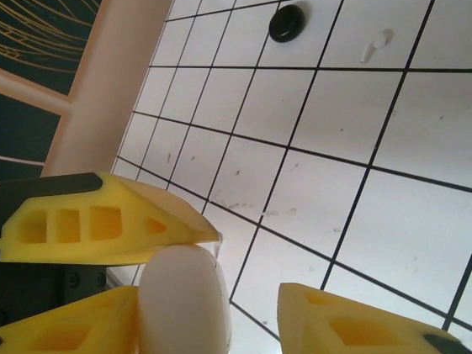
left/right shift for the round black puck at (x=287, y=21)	0.106m to the right
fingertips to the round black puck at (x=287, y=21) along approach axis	0.406m
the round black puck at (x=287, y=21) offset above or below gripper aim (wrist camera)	0.065m up
